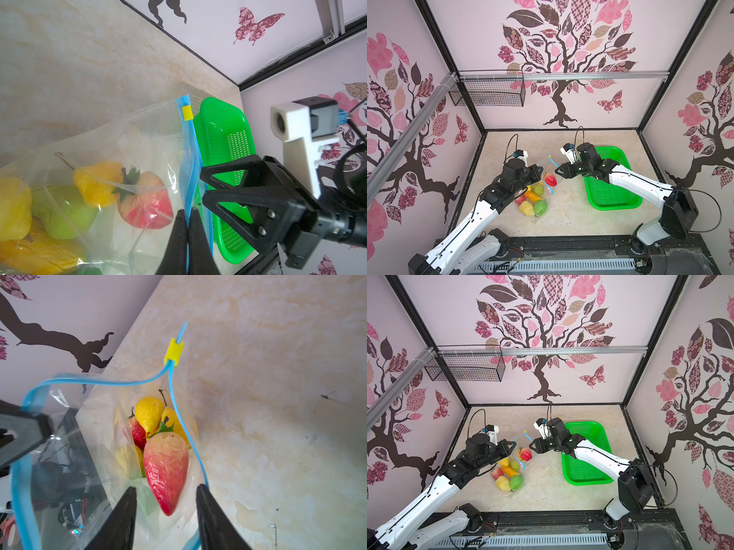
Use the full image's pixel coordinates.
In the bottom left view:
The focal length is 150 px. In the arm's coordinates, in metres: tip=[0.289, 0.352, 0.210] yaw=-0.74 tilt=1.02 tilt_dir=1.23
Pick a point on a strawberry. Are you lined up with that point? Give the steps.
Strawberry: pixel (166, 470)
Going straight down, the gripper lands at: (231, 485)
Error right in the picture: about -0.023 m
Error up in the picture: about 0.015 m
Picture right, in the arm's axes = (cos(yaw), sin(yaw)) = (cos(-0.74), sin(-0.74)) = (0.738, -0.674)
Picture up, in the arm's axes = (-sin(yaw), cos(yaw)) = (0.674, 0.738)
Move = error right * picture right + error up * picture up = -0.023 * (0.738, -0.674) + 0.015 * (0.674, 0.738) = (-0.007, 0.027) m
Target = tip + move = (0.289, 0.352) + (-0.007, 0.027) = (0.282, 0.379) m
Length of the move = sqrt((-0.007)^2 + 0.027^2) = 0.028 m
Lined up (within 0.02 m)? 0.028 >= 0.02, so no
